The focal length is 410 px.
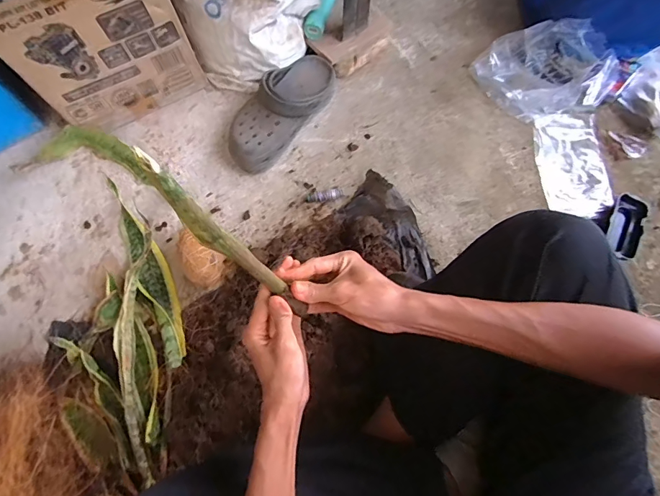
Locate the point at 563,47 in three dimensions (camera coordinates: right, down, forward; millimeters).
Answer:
(427, -366, 741)

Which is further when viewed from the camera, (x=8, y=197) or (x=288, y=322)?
(x=8, y=197)

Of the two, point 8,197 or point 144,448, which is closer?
point 144,448

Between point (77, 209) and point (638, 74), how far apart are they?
1.025 metres

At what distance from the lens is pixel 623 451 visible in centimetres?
45.2

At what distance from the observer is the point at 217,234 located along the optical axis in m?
0.316

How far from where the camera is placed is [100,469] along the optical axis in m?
0.586

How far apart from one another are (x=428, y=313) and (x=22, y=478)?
1.737 ft

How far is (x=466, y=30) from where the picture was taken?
84.6 cm

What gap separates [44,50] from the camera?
1.825 ft

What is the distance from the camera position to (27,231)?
70.4cm

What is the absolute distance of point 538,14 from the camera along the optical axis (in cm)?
86.5

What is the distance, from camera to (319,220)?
2.272ft

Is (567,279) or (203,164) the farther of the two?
(203,164)

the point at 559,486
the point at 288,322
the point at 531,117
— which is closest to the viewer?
the point at 288,322

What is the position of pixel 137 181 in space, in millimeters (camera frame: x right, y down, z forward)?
(-329, -115, 709)

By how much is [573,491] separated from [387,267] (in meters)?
0.340

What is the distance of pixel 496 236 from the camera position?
18.69 inches

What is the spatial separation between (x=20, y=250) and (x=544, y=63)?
98.8 cm

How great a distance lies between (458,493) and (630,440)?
0.196 m

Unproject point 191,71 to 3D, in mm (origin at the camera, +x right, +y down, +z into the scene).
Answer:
(-239, -305, 707)

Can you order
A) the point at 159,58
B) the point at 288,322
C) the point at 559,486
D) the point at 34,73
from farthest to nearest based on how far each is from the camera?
the point at 159,58 > the point at 34,73 > the point at 559,486 > the point at 288,322

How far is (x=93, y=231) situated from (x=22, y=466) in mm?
342
